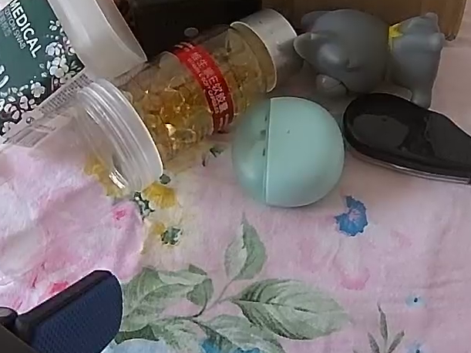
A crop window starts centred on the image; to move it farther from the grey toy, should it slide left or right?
Left
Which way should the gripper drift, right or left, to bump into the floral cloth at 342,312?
Right
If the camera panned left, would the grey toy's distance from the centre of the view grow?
Yes
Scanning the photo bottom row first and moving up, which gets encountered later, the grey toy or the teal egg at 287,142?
The grey toy
